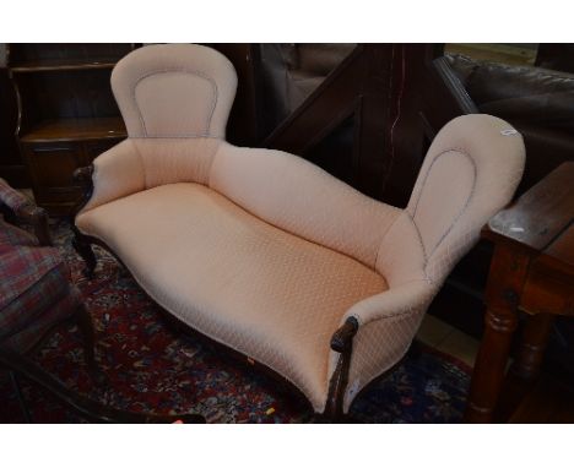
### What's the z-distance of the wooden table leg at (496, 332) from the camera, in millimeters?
The estimated depth of the wooden table leg at (496, 332) from the camera is 2653 millimeters.

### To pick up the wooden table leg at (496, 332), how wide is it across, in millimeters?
The span of the wooden table leg at (496, 332) from edge to edge is 90 millimeters.

